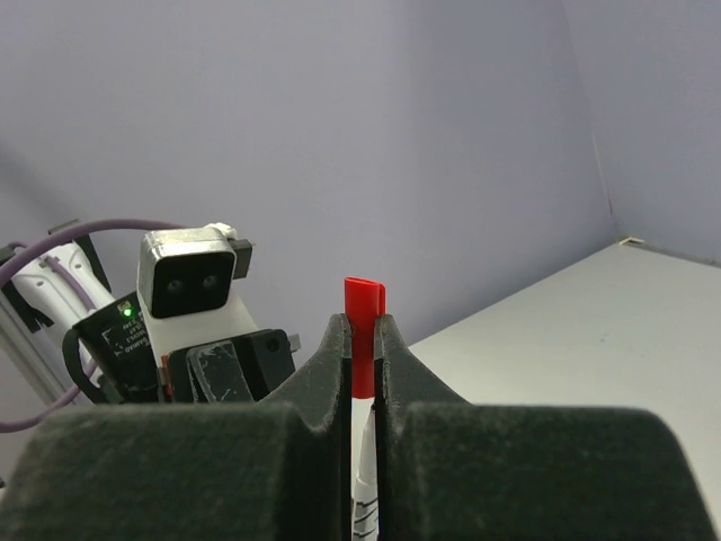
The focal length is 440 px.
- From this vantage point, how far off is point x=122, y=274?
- ~68.3 centimetres.
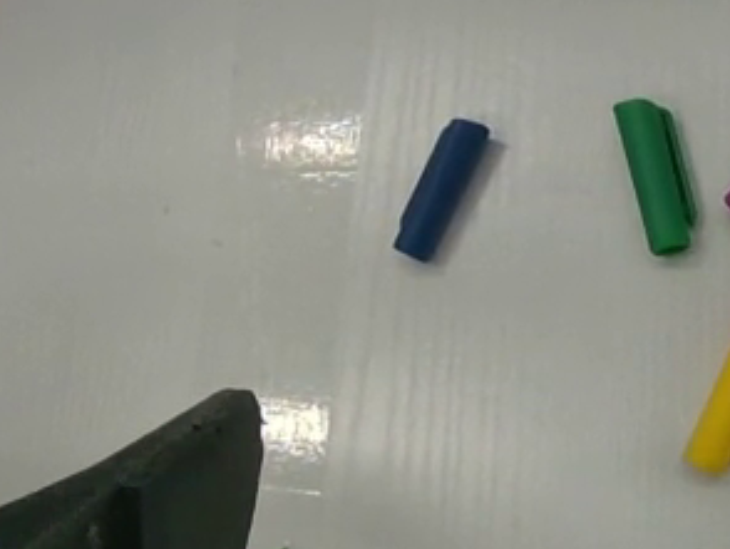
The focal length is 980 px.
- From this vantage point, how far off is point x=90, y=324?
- ~32.8 centimetres.
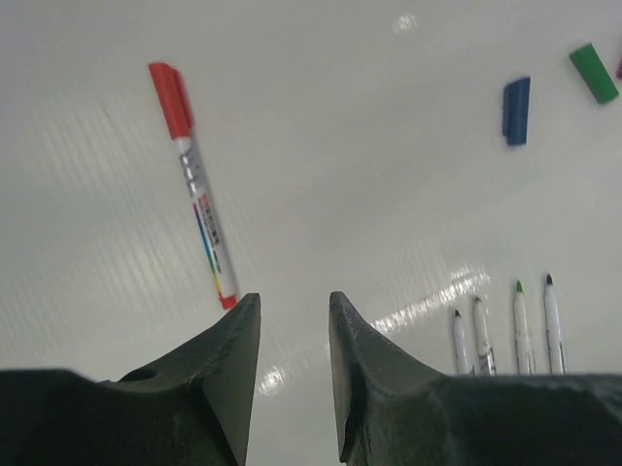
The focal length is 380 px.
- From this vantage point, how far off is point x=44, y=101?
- ~20.3 centimetres.
